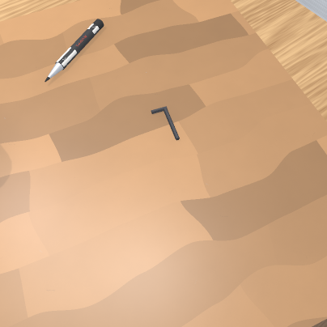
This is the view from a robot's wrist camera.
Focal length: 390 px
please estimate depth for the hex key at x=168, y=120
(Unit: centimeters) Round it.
The hex key at x=168, y=120 sits about 39 cm away.
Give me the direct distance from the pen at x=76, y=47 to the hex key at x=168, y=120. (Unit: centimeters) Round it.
Close to 14 cm.
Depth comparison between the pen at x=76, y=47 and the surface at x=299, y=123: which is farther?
The pen at x=76, y=47 sits farther back.
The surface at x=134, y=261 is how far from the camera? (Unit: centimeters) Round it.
32 cm.
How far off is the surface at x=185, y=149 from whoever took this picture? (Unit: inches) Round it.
About 15 in.
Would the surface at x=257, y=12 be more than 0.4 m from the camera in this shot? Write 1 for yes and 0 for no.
1
